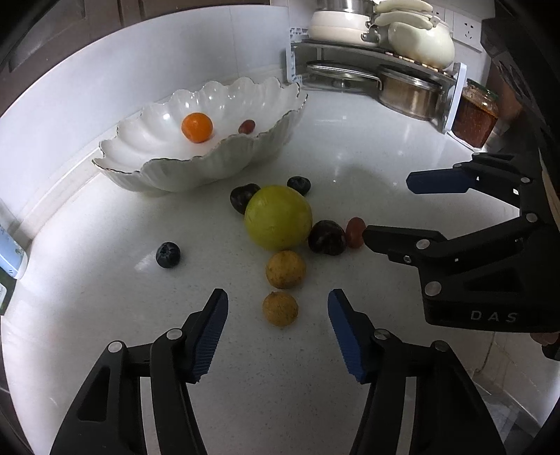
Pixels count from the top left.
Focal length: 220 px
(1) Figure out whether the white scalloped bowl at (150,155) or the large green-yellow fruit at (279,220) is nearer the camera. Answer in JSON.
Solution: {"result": "large green-yellow fruit"}
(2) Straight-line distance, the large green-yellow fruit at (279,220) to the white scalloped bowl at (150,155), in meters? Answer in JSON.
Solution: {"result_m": 0.255}
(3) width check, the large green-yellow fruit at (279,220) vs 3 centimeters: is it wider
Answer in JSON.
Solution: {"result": true}
